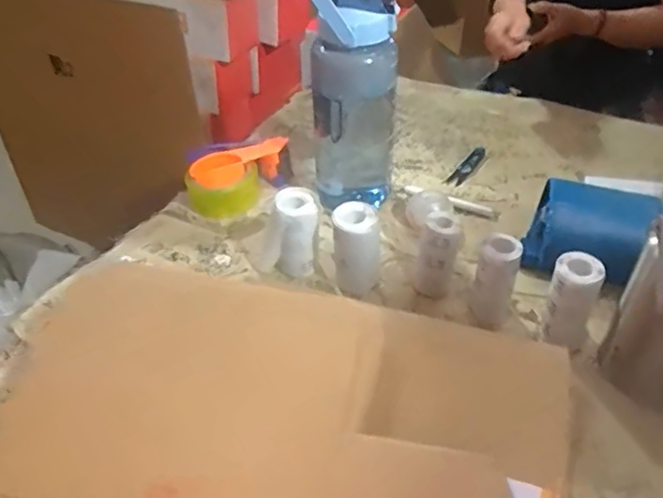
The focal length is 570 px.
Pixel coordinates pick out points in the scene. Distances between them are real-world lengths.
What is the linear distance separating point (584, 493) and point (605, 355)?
148mm

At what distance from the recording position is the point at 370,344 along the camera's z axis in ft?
1.445

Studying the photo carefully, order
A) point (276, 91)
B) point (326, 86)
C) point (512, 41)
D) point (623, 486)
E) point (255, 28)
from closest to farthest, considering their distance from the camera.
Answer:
point (623, 486) < point (326, 86) < point (512, 41) < point (255, 28) < point (276, 91)

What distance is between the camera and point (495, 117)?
3.478 ft

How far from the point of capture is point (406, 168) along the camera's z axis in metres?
0.907

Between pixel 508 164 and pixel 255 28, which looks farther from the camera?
pixel 255 28

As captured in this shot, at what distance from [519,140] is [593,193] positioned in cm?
27.4

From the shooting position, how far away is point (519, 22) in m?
0.982

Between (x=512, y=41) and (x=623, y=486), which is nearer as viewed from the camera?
(x=623, y=486)

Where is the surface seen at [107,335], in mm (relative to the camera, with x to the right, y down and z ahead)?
(-217, 84, 558)

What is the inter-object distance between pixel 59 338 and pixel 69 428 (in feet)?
0.488

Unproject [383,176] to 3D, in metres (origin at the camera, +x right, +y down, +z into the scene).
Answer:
(0.077, -0.108, 0.844)

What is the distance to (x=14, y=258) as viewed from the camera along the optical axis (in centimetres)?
121.5

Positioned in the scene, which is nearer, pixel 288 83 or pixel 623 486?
pixel 623 486

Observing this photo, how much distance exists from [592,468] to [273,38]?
103.8 cm

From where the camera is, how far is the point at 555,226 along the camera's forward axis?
0.682 metres

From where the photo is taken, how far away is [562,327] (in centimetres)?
60.0

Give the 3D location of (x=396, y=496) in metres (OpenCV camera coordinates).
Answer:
(0.044, 0.167, 0.385)

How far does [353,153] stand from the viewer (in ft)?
2.689

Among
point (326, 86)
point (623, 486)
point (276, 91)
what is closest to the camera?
point (623, 486)

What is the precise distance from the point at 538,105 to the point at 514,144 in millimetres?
220

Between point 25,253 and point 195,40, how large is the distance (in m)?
0.576

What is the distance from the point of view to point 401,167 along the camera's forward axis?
0.907m
